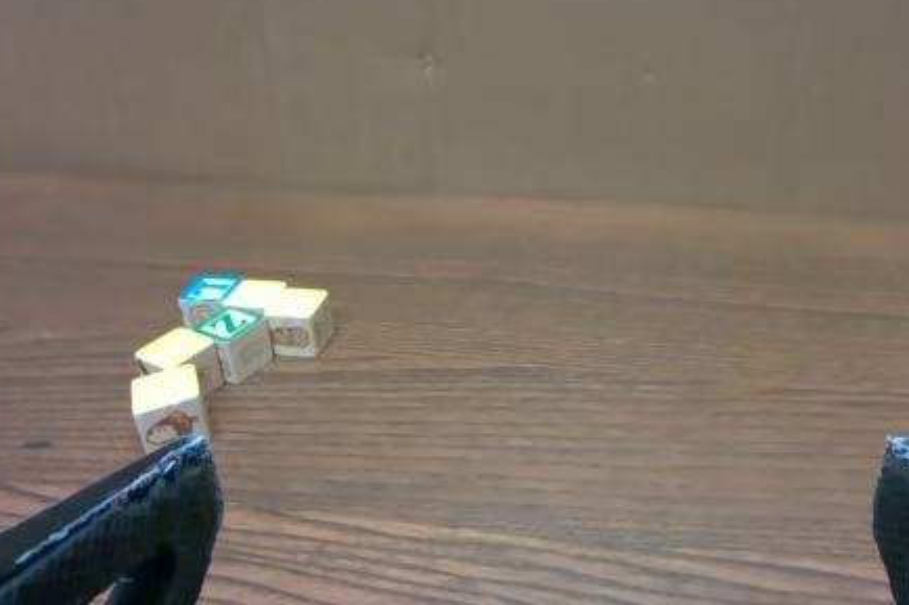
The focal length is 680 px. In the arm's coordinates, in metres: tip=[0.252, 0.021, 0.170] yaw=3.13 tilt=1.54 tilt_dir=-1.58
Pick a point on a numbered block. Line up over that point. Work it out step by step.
Numbered block: pixel (164, 398)
Spot straight below the gripper: below the picture
Offset right in the picture ≈ -0.188 m
Offset up in the picture ≈ 0.191 m
Picture right, in the arm's axes = (cos(yaw), sin(yaw)) = (cos(3.13), sin(3.13)) = (-1.000, 0.012)
Picture up, in the arm's axes = (-sin(yaw), cos(yaw)) = (-0.012, -1.000)
Move = offset right · picture right + offset up · picture up = -0.188 · (-1.000, 0.012) + 0.191 · (-0.012, -1.000) = (0.186, -0.193) m
Target = tip + move = (0.252, 0.021) + (0.186, -0.193) = (0.438, -0.172) m
Distance to move = √(0.186² + (-0.193)²) = 0.268 m
Already lined up (within 0.02 m)? 0.268 ≥ 0.02, so no
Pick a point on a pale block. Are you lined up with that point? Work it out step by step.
Pale block: pixel (183, 346)
Spot straight below the gripper: below the picture
Offset right in the picture ≈ -0.199 m
Offset up in the picture ≈ 0.233 m
Picture right, in the arm's axes = (cos(yaw), sin(yaw)) = (cos(3.13), sin(3.13)) = (-1.000, 0.012)
Picture up, in the arm's axes = (-sin(yaw), cos(yaw)) = (-0.012, -1.000)
Move = offset right · picture right + offset up · picture up = -0.199 · (-1.000, 0.012) + 0.233 · (-0.012, -1.000) = (0.196, -0.235) m
Target = tip + move = (0.252, 0.021) + (0.196, -0.235) = (0.448, -0.214) m
Distance to move = √(0.196² + (-0.235)²) = 0.306 m
Lined up (within 0.02 m)? 0.306 ≥ 0.02, so no
